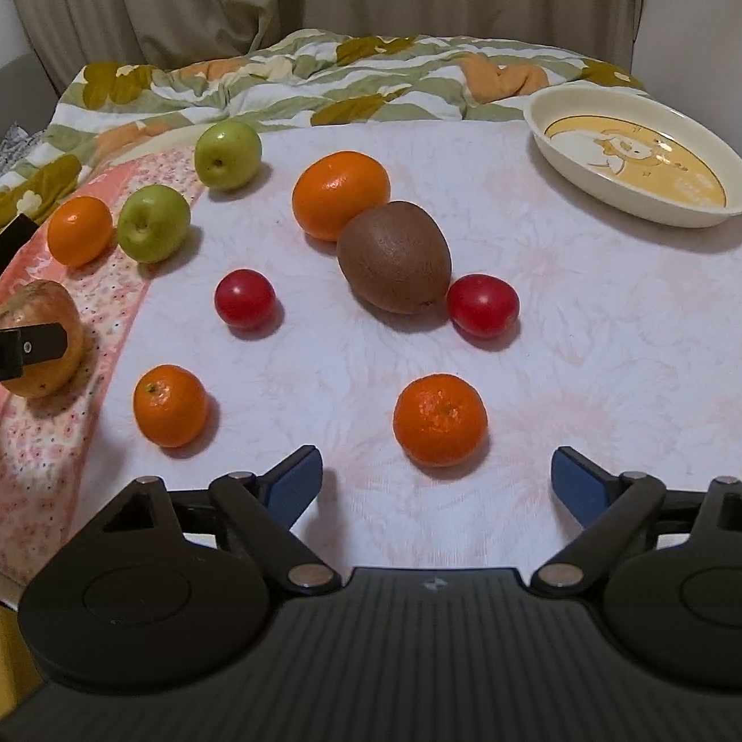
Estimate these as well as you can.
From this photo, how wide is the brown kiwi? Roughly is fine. 0.05 m
